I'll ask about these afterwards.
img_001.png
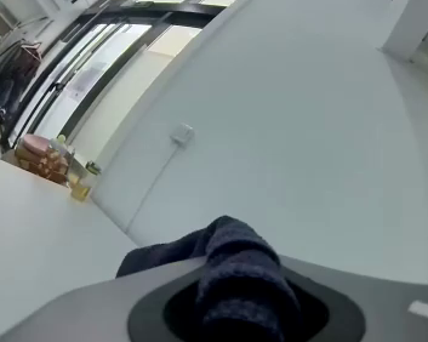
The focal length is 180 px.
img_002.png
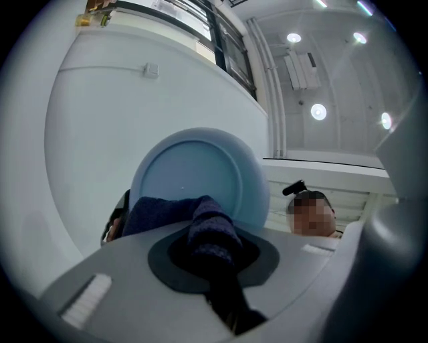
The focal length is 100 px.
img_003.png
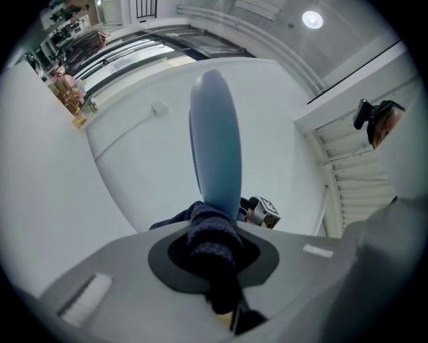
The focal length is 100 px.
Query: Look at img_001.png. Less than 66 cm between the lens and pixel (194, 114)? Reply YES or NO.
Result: NO
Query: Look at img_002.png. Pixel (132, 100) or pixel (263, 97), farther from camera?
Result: Pixel (263, 97)
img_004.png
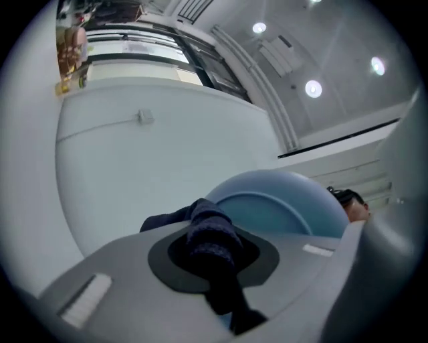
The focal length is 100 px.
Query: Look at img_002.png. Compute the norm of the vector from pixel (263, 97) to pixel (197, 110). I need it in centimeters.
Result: 318.9 cm
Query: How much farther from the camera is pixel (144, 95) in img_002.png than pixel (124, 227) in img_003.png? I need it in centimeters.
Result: 12.6 cm
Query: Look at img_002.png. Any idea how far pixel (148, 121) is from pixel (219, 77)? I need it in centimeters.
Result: 96.5 cm
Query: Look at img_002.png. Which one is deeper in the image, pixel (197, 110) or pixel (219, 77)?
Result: Pixel (219, 77)
